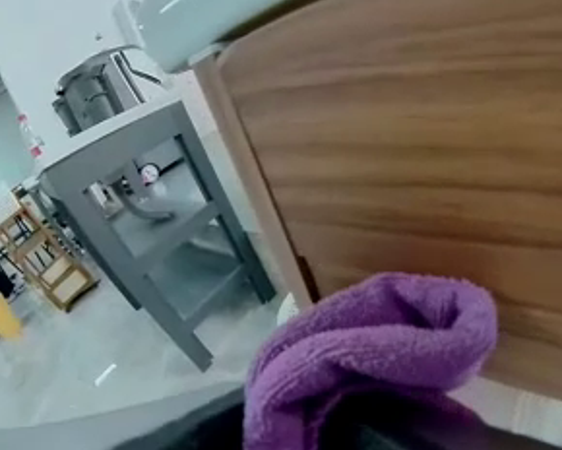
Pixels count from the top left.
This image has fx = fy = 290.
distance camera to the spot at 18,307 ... 2.04 m
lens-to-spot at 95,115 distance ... 1.96 m
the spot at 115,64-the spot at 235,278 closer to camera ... the spot at 235,278
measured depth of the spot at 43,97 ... 2.08 m
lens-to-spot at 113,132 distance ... 0.64 m
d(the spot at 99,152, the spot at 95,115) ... 1.77 m
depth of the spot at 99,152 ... 0.63 m
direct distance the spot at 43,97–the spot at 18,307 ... 1.86 m
